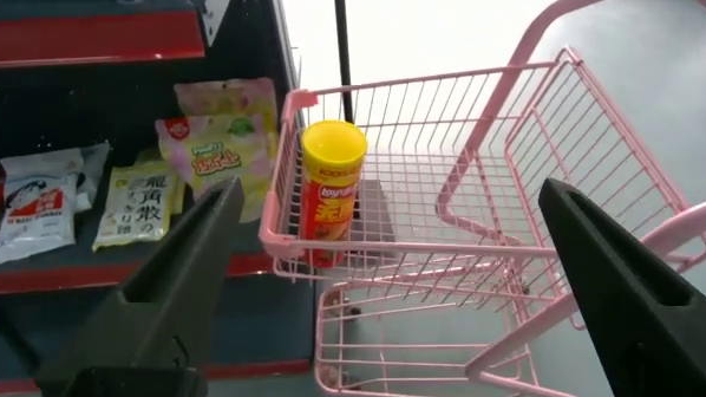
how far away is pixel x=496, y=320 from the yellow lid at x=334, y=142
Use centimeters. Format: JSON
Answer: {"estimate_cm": 90.5}
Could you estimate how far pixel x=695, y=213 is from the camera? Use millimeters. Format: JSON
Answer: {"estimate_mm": 305}
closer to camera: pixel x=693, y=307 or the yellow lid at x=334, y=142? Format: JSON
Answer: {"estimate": "pixel x=693, y=307"}
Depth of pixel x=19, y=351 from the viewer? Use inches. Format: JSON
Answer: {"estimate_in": 38.2}
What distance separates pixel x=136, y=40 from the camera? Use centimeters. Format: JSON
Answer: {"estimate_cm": 36.6}
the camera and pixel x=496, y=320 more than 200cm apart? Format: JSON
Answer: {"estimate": false}
